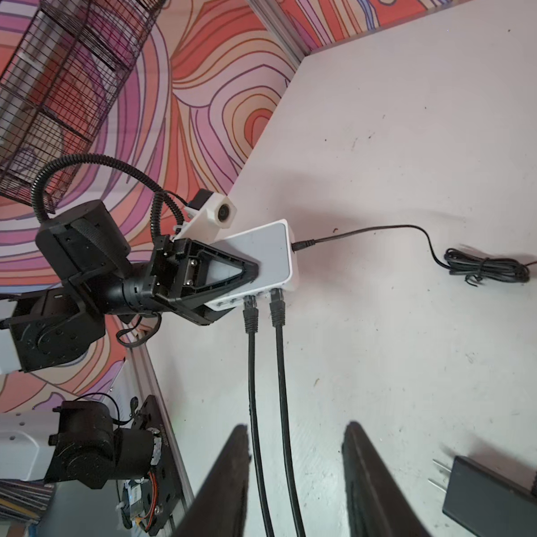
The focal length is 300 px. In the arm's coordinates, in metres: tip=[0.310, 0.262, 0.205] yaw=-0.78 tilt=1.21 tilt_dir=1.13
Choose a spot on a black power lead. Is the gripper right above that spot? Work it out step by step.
Black power lead: at (503, 269)
Where the gripper would land: (453, 466)
Error right in the picture ≈ 0.073 m
Error up in the picture ≈ 0.121 m
Picture right, in the arm's axes = (cos(yaw), sin(yaw)) = (cos(-0.78), sin(-0.78)) = (0.711, -0.703)
Picture up, in the arm's axes = (-sin(yaw), cos(yaw)) = (0.703, 0.711)
Move = error right * picture right + error up * picture up = 0.073 * (0.711, -0.703) + 0.121 * (0.703, 0.711) = (0.137, 0.035) m
New position = tip + move = (0.310, 0.262) + (0.137, 0.035) = (0.447, 0.297) m
Length of the move = sqrt(0.137^2 + 0.035^2) = 0.141 m
Lined up (within 0.02 m)? 0.141 >= 0.02, so no
